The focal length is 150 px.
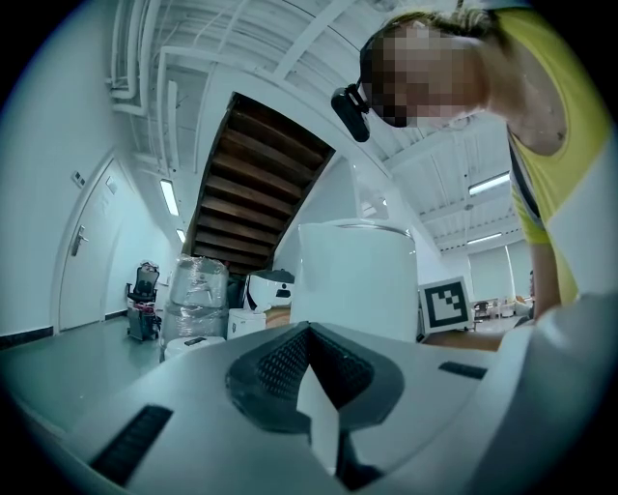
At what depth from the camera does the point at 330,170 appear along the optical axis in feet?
6.052

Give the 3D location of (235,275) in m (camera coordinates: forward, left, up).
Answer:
(2.297, 1.245, -0.455)

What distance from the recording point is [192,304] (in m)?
1.005

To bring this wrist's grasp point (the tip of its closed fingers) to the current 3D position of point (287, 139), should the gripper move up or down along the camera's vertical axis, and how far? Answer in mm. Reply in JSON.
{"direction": "up", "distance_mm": 1266}

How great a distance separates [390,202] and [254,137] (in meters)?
1.998

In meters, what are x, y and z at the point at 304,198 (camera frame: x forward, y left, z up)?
(1.961, 0.056, 0.688)

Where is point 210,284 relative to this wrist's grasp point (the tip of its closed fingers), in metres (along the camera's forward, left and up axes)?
(1.037, 0.894, -0.275)

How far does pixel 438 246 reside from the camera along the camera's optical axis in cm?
406.8

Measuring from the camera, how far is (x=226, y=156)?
1.376 metres

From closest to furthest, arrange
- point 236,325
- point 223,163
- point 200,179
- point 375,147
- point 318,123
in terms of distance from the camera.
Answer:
1. point 236,325
2. point 318,123
3. point 223,163
4. point 375,147
5. point 200,179

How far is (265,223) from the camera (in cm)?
204.9

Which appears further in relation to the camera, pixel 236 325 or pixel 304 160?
pixel 304 160

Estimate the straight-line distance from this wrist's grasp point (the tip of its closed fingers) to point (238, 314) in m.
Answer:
1.123

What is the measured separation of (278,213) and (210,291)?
1384 mm

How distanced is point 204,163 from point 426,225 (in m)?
4.697

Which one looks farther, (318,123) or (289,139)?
(289,139)

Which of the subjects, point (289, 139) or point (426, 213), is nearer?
point (289, 139)

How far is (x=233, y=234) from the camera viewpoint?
204.7cm

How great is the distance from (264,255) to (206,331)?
5.232ft

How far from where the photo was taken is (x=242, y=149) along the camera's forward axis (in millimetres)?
1353

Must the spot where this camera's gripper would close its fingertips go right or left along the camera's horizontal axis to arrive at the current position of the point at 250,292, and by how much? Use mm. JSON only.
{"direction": "left", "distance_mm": 609}

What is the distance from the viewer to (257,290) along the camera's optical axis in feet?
4.544

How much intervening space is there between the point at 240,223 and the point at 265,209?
0.432 m

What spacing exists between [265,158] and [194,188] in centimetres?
181.3

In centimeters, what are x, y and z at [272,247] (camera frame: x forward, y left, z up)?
(242.8, 60.8, 2.0)

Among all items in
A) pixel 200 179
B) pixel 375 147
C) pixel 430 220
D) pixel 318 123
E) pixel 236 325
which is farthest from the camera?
pixel 430 220

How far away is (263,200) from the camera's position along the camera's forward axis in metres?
1.828
